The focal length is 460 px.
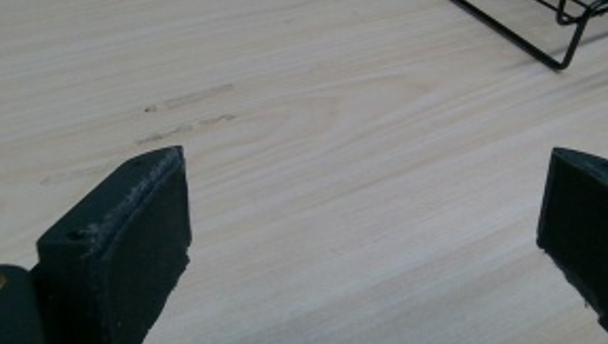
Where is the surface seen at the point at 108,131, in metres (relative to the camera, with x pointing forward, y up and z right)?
(0.246, 0.022, -0.103)

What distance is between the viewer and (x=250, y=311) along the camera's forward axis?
0.177 meters

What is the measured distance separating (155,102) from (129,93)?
1.8 centimetres

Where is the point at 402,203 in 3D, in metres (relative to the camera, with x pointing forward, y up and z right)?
(0.207, -0.014, 0.045)

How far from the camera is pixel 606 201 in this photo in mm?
81

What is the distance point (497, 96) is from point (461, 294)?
12.8cm

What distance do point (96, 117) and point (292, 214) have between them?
5.09 inches

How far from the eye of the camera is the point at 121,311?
71 millimetres

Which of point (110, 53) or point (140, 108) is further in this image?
point (110, 53)

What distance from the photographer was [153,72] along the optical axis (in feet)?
0.920

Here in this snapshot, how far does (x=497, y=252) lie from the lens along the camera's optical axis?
0.188 meters

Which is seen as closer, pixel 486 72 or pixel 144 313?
pixel 144 313

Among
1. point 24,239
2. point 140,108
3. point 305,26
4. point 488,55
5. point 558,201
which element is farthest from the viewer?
point 305,26

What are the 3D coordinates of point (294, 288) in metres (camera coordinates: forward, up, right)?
(0.182, -0.045, -0.003)

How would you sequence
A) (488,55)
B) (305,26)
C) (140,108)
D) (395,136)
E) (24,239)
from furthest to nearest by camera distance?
(305,26)
(488,55)
(140,108)
(395,136)
(24,239)

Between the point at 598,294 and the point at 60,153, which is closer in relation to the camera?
the point at 598,294

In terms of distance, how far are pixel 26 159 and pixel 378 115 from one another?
0.600ft

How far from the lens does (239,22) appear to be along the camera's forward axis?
1.037 feet

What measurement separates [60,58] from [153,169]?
10.03 inches

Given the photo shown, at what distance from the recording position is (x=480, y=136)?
0.233 m

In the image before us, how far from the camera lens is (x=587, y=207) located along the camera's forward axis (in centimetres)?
8.6

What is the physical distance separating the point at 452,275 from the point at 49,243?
153 millimetres

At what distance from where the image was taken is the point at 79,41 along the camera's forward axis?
1.009 feet
